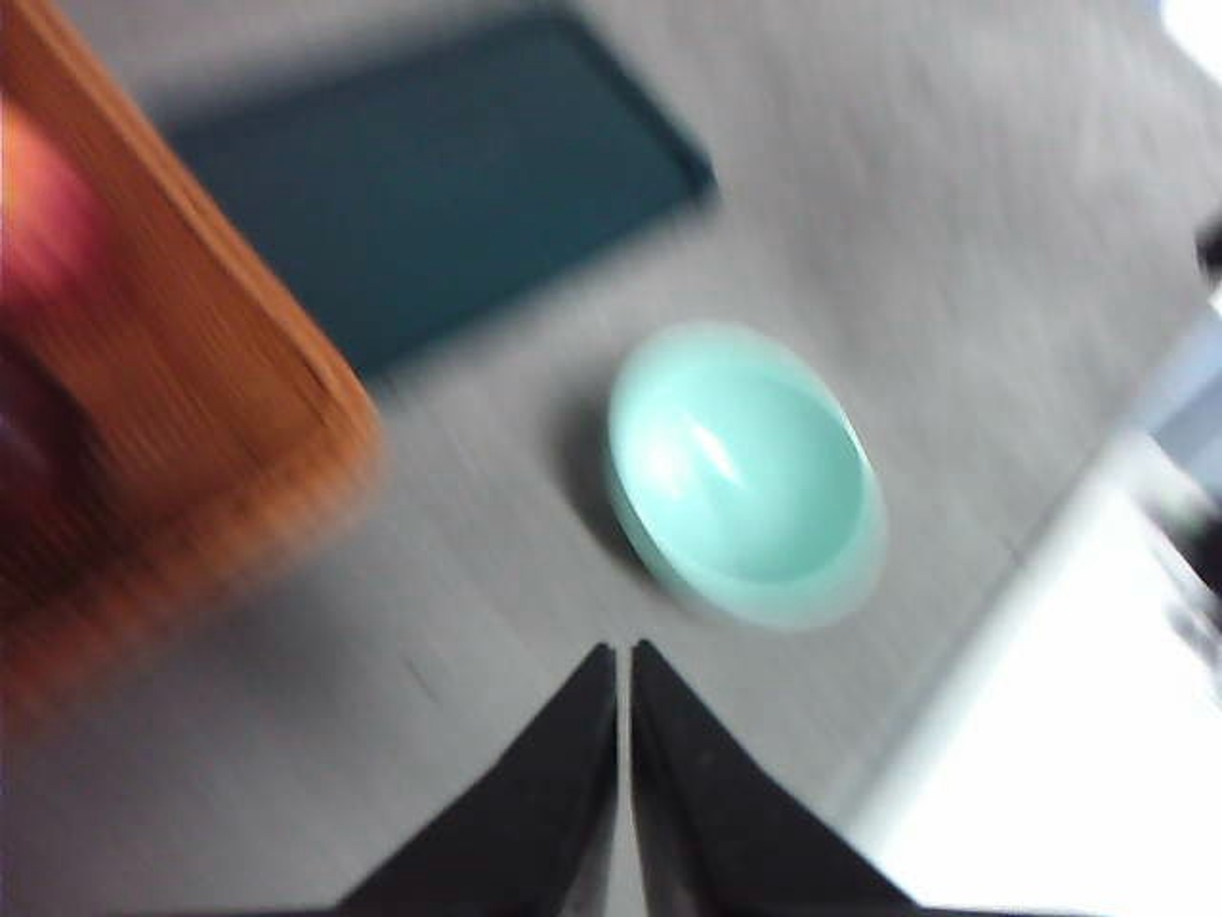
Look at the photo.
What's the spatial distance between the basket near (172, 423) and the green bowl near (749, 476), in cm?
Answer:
That's roughly 25.6 centimeters.
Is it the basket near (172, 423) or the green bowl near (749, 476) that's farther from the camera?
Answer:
The green bowl, by depth.
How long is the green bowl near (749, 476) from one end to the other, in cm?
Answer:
16.9 centimeters.
